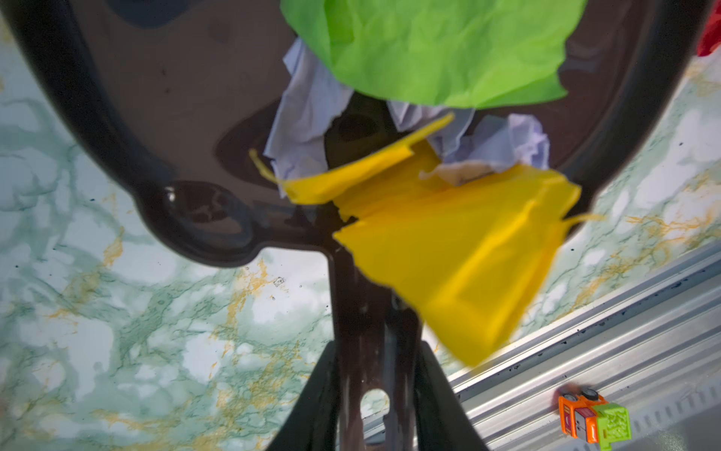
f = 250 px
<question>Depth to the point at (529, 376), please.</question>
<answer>9.7 in.</answer>
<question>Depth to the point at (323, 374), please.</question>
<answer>2.8 in.</answer>
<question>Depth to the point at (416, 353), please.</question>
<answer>3.0 in.</answer>
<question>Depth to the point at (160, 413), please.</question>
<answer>9.2 in.</answer>
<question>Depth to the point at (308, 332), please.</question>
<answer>8.6 in.</answer>
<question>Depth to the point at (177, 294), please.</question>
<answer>8.1 in.</answer>
